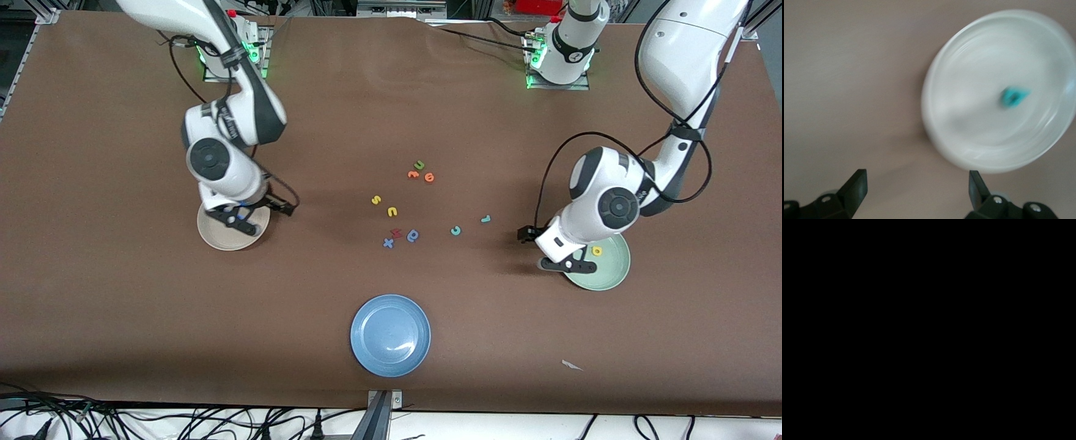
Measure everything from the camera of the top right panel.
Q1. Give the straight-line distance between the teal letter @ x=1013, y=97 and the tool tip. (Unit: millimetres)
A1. Around 161 mm.

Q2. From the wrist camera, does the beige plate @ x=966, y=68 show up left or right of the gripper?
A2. Right.

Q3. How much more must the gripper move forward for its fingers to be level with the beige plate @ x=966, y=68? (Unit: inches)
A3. Around 2.8 in.

